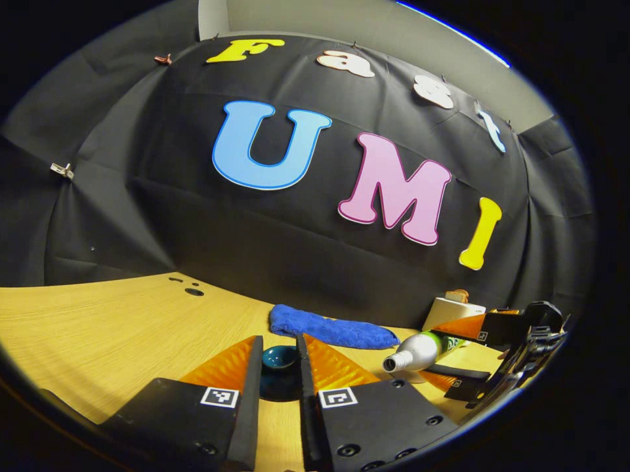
Work out how far the spot at x=126, y=151 is from the camera's viewpoint. Report lengths in cm. Reply in plain English. The depth of the spot at x=126, y=151 is 42.0 centimetres.
Which is the more distant of the spot at x=363, y=386 and the spot at x=237, y=117? Reply in plain English. As for the spot at x=363, y=386 and the spot at x=237, y=117, the farther away is the spot at x=237, y=117.
Check: the spot at x=251, y=209 nearer than 40 centimetres to camera? No
How far is the spot at x=424, y=301 away from the spot at x=251, y=209 in cm? Reply in plain English. In the real scene, the spot at x=424, y=301 and the spot at x=251, y=209 are separated by 67.1 centimetres, point to point.
